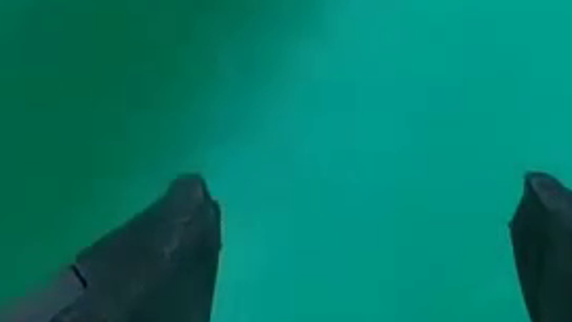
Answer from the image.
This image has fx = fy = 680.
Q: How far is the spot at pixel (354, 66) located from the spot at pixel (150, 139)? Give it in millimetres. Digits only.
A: 104
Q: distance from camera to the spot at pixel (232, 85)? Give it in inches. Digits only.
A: 12.6
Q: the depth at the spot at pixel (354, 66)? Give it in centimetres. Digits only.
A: 33.1
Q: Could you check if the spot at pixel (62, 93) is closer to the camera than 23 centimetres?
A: no
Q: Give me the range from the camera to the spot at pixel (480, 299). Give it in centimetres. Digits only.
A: 28.7
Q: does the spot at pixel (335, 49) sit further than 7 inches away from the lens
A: yes
